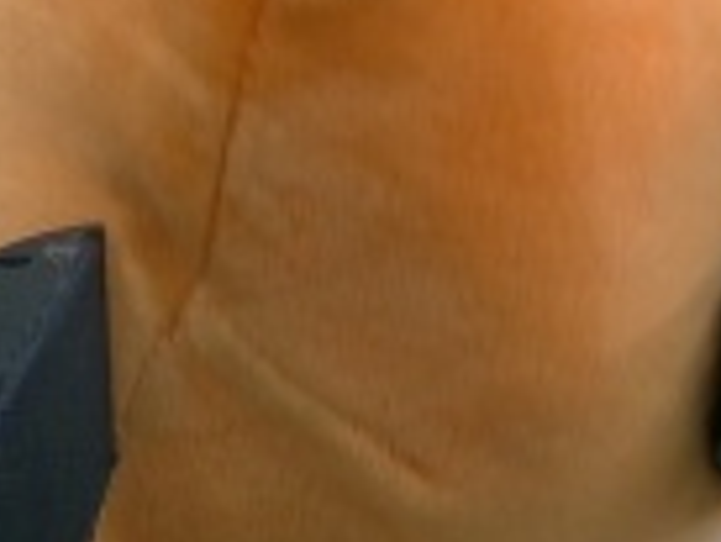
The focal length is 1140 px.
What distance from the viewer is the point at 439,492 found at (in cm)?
9.2

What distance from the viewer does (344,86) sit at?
92 mm

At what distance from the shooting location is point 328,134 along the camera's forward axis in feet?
0.276

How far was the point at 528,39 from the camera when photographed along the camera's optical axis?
85 millimetres

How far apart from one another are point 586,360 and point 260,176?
0.028 meters

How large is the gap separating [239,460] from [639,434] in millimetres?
33

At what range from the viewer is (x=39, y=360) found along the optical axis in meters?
0.077

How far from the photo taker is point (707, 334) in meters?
0.096

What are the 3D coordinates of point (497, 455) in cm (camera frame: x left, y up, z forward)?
(-1.1, -1.4, 9.0)

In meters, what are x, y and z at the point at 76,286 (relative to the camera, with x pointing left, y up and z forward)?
(0.022, -0.001, 0.086)

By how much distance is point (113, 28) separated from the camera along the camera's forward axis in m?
0.085

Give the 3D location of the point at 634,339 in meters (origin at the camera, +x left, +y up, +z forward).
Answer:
(-0.021, -0.005, 0.089)

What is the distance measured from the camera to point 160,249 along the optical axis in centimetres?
9.1

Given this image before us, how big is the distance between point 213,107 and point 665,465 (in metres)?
0.049

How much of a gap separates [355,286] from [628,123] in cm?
2.4

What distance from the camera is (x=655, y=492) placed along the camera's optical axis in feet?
0.324
